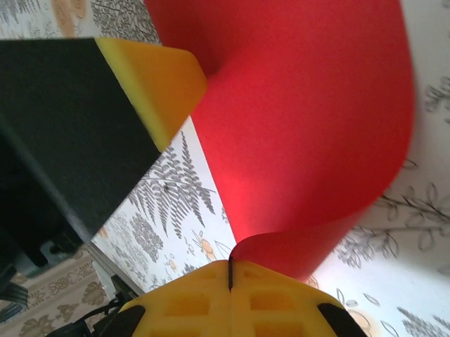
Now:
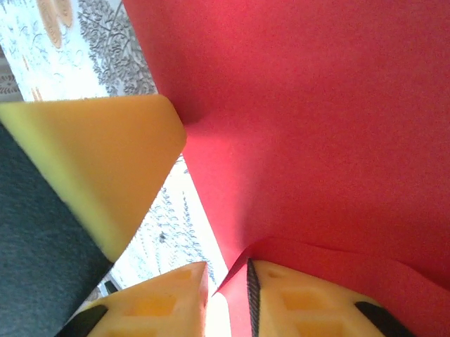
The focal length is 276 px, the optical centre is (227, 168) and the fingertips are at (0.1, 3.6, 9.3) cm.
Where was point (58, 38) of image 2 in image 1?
[70, 31]
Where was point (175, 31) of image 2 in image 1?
out of view
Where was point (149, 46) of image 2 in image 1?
[159, 16]
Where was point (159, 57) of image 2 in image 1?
[170, 24]
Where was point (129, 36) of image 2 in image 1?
[135, 10]
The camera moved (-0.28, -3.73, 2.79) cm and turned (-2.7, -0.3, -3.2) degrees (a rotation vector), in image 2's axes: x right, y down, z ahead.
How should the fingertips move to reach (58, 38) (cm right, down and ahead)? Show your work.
In image 1: (70, 31)
Lens distortion: small
Corrected for the turn = (70, 31) rotated by (2.7, 0.3, 3.2) degrees = (76, 6)
Parallax in y = 6 - 38 = -32 px
Pixels from centre = 6 - 168 = -162 px
Depth = (focal length × move down - pixels from centre × move ahead) / parallax = (276 × (-3.73) - (-162) × 2.79) / (-32) = (-1029.48 - (-451.98)) / (-32) = -577.5 / (-32) = 18.0 cm
Right of the camera ≈ -11.2 cm
Down from the camera ≈ -8.7 cm
From the fingertips = (right, down, depth) - fingertips = (-11.2, -8.7, 18.0) - (0.1, 3.6, 9.3) = (-11.3, -12.3, 8.7) cm
Would closing now pinch that exact spot? no
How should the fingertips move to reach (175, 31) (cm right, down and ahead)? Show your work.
In image 1: out of view, so can't triangulate
Depth ≈ 8.2 cm
Right of the camera = (x - centre x) × depth / focal length = (175 - 227) × 8.2 / 276 = -1.5 cm
Down from the camera = (y - centre y) × depth / focal length = (31 - 168) × 8.2 / 276 = -4.1 cm
From the fingertips = (right, down, depth) - fingertips = (-1.5, -4.1, 8.2) - (0.1, 3.6, 9.3) = (-1.6, -7.7, -1.1) cm
Would closing now pinch that exact spot? no
